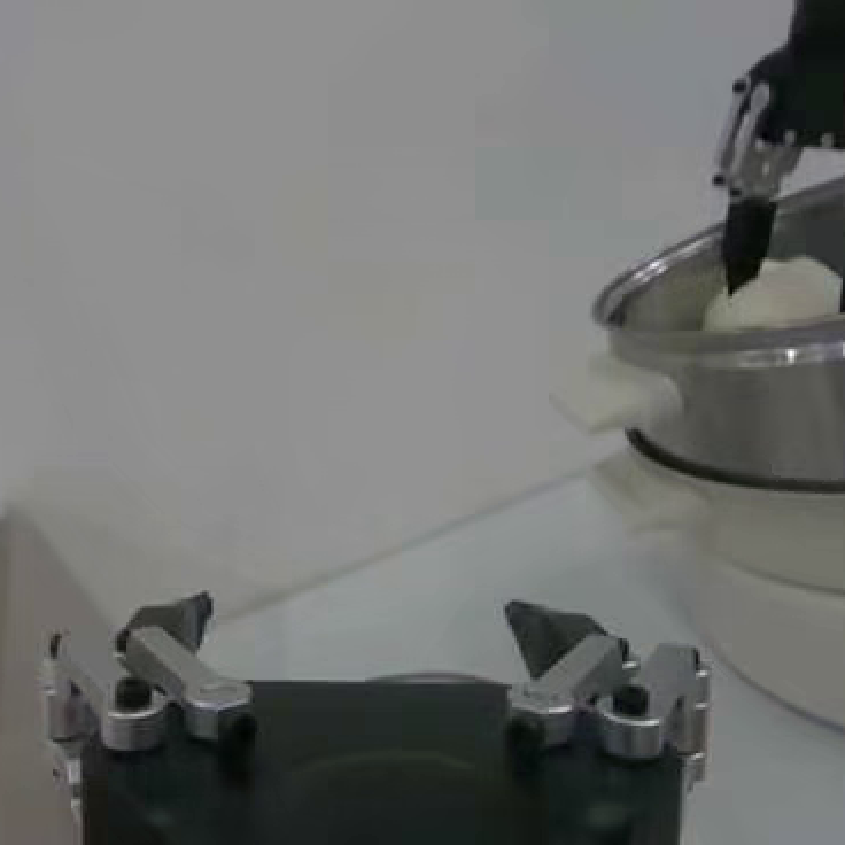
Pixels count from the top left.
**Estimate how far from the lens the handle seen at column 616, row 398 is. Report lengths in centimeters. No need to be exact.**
Somewhere near 37 cm.

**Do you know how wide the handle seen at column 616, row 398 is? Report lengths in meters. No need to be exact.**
It measures about 0.06 m.

